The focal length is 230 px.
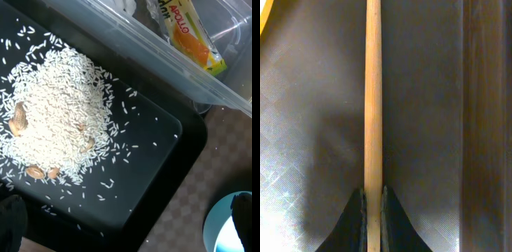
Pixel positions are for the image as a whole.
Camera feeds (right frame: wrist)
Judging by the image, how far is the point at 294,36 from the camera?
0.322 ft

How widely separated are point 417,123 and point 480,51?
0.040 metres

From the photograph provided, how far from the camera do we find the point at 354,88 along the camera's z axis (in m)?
0.100

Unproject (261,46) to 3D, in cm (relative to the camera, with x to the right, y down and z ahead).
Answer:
(-5.6, -3.5, 9.7)

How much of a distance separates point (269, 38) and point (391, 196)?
0.085 meters

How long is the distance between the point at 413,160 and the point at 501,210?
39 millimetres

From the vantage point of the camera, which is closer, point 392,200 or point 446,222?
point 392,200

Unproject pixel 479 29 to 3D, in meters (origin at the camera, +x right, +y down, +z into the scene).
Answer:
(0.040, -0.041, 0.100)

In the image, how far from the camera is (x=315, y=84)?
0.323 feet

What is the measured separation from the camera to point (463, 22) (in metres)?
0.102

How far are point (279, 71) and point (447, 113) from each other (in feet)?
0.252

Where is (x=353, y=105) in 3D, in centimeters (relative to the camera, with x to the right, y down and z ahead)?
(-1.4, -0.9, 10.0)

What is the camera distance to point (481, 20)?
0.100 meters

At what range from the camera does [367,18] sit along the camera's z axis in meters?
0.099

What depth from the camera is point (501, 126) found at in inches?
3.74

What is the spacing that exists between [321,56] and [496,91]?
75 mm

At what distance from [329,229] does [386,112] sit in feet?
0.188

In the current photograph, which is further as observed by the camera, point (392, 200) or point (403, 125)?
point (403, 125)

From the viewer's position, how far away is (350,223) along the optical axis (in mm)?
65

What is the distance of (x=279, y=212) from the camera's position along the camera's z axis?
9.7 cm
